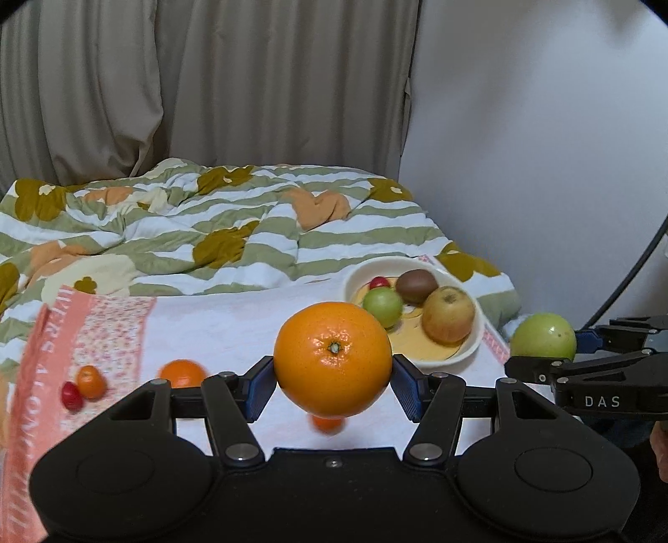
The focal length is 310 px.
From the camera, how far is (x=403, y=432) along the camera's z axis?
0.977 feet

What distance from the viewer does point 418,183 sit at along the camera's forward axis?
130.4 cm

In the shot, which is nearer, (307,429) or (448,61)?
(307,429)

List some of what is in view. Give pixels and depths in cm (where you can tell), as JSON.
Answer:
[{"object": "red tomato", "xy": [71, 396]}, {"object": "bowl", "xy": [472, 349], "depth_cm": 34.8}]

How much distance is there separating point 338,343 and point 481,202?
104.4cm

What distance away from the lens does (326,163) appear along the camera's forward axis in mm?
1471

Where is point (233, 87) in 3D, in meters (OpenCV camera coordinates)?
(-0.434, -0.868, 1.075)

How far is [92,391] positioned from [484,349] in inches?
19.49

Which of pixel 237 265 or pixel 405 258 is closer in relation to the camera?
pixel 405 258

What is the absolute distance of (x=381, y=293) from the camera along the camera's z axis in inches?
14.93

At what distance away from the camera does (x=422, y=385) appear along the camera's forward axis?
109 millimetres

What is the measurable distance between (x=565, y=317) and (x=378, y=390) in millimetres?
860

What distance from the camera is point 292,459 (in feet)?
0.199

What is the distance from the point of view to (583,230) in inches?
24.32

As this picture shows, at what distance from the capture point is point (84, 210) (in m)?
0.738

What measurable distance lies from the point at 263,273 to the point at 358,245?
1.052 ft

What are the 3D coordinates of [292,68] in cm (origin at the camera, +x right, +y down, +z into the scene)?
(-18.2, -94.0, 106.5)

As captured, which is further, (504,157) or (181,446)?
(504,157)
